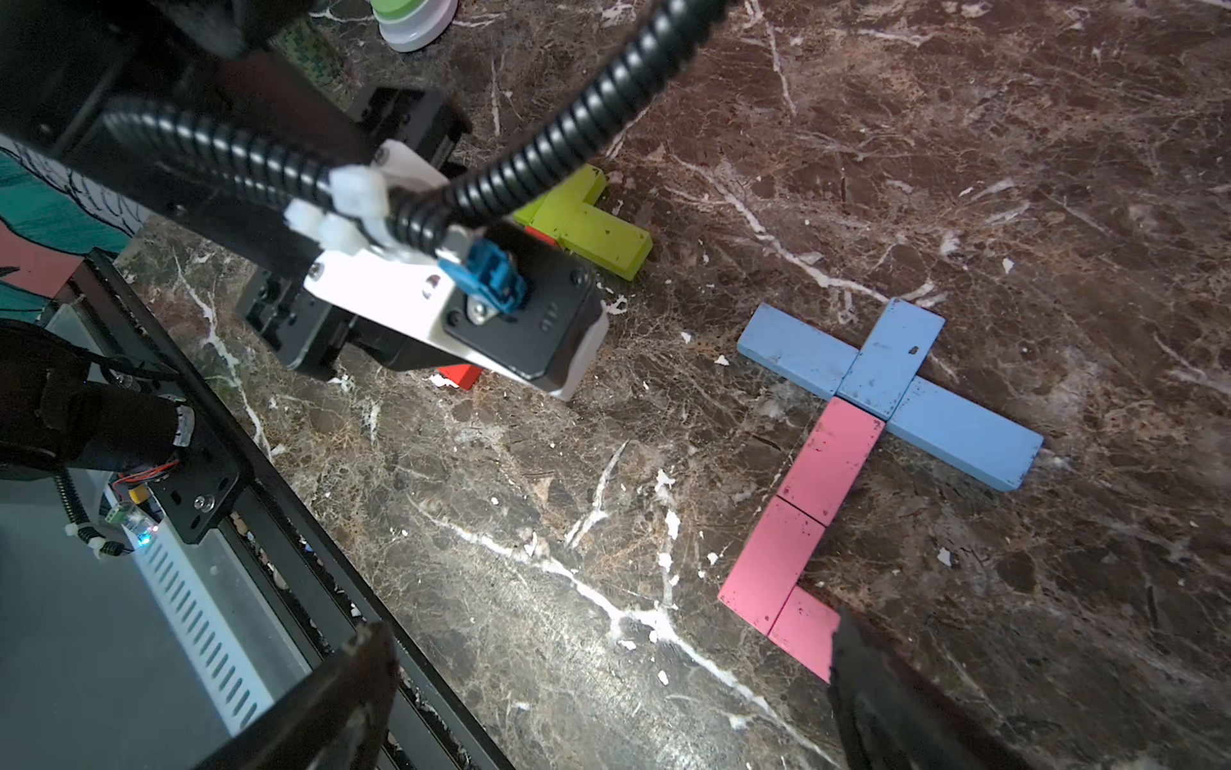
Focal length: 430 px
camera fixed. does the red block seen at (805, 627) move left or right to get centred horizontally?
Left
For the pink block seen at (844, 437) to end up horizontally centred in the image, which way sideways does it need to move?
Left
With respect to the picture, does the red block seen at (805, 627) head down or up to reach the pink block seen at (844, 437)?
Up
